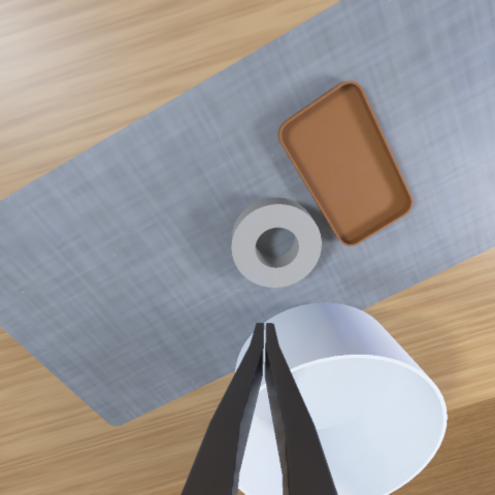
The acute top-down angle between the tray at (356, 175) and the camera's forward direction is 31°.
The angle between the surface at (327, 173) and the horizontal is 0°.
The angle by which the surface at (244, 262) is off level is 0°.
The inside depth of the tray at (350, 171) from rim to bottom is 0.8 cm.
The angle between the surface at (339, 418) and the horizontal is 1°.
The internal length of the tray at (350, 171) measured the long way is 10.2 cm.
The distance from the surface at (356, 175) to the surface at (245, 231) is 9.1 cm.
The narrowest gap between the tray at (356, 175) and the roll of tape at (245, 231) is 0.9 cm.
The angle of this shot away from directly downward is 23°.
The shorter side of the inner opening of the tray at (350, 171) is 5.9 cm.
